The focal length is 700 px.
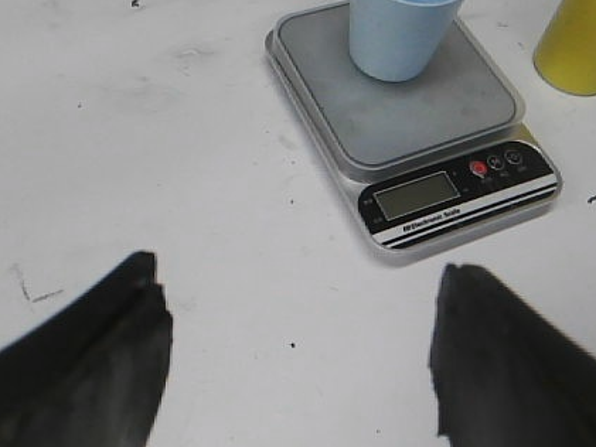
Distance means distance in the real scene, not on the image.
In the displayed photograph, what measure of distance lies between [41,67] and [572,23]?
38.3cm

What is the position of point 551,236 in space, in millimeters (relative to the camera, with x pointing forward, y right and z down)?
(466, 169, 9)

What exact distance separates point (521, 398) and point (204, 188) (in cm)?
38.6

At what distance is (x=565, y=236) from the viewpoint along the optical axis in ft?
1.531

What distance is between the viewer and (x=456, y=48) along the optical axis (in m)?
0.494

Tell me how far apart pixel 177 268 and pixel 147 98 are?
0.134 meters

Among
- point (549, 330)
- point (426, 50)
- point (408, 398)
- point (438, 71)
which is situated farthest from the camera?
point (438, 71)

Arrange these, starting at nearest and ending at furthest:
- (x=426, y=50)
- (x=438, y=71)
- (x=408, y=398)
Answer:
1. (x=408, y=398)
2. (x=426, y=50)
3. (x=438, y=71)

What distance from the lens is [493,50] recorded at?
1.806ft

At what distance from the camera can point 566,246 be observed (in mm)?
463

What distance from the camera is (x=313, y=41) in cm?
48.2

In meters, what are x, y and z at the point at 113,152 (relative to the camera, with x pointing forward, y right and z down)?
(0.465, -0.122, -0.048)

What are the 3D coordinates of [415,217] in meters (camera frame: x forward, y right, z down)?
(0.437, 0.074, -0.004)

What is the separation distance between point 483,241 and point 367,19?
163mm

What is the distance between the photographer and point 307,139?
1.591 ft

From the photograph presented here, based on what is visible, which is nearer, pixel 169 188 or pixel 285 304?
pixel 285 304

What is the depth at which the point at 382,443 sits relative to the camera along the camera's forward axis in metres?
0.390

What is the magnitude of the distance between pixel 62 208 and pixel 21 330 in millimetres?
79

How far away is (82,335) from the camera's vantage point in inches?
3.31

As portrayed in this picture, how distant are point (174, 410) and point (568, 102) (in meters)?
0.364

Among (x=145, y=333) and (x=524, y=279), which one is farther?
(x=524, y=279)

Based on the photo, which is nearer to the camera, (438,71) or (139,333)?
(139,333)

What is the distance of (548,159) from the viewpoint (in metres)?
0.473
